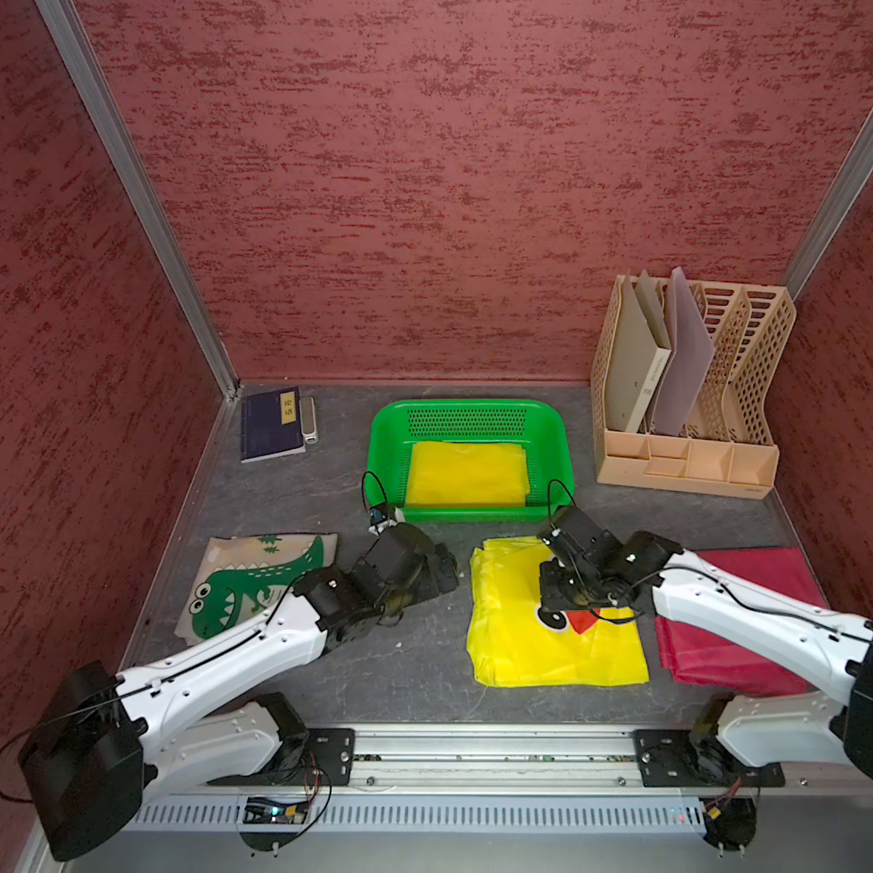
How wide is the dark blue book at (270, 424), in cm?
13.1
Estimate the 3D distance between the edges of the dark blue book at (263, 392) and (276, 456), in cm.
17.8
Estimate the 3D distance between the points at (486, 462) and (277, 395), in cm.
49.8
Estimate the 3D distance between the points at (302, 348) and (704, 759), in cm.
104.4
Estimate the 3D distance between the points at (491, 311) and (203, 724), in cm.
86.2
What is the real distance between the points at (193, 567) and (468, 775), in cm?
57.6
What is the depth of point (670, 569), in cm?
55.6
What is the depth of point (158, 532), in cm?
98.8
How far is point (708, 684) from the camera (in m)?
0.814
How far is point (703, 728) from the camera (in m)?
0.666
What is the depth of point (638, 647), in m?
0.845
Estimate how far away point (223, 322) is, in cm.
114.0
